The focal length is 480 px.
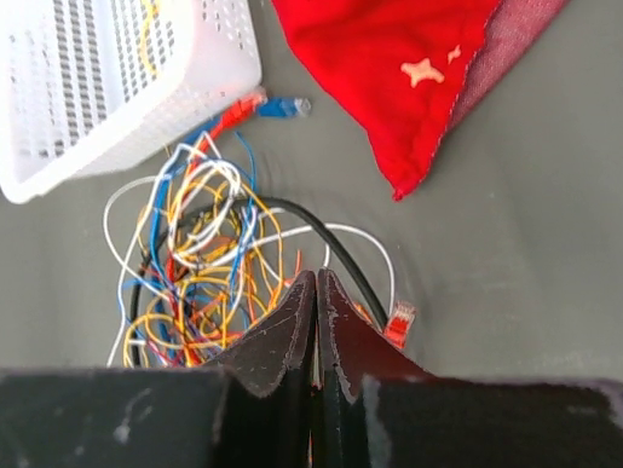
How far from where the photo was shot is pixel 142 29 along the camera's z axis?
1.488 feet

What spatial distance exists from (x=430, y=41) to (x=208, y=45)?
129 mm

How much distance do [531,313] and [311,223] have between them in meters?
0.14

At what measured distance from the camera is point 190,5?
0.26m

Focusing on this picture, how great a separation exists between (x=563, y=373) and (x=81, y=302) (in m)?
0.48

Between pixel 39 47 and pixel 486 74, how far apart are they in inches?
16.50

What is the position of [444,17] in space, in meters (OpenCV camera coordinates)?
(0.075, -0.121, 0.258)

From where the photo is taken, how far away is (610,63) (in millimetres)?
222

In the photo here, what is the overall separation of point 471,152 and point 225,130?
208 millimetres

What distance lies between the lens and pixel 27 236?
61.5 cm

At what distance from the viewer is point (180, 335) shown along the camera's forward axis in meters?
0.40

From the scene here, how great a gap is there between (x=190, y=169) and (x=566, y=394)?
1.249ft

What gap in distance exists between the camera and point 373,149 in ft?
0.94

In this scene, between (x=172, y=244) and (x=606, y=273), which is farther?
(x=172, y=244)

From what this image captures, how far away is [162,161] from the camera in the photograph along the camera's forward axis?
1.456 ft

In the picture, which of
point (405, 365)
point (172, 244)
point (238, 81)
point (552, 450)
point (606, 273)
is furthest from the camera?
point (172, 244)

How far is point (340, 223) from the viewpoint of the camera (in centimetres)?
32.0

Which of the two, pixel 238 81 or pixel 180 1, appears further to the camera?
pixel 238 81

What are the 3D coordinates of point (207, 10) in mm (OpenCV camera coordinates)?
(-64, -139, 289)

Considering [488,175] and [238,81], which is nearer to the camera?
[488,175]

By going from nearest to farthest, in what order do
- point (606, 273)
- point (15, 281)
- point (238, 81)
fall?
1. point (606, 273)
2. point (238, 81)
3. point (15, 281)

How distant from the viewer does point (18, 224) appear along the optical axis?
0.63 meters

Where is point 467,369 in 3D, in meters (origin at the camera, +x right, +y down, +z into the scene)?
(0.088, 0.076, 0.267)
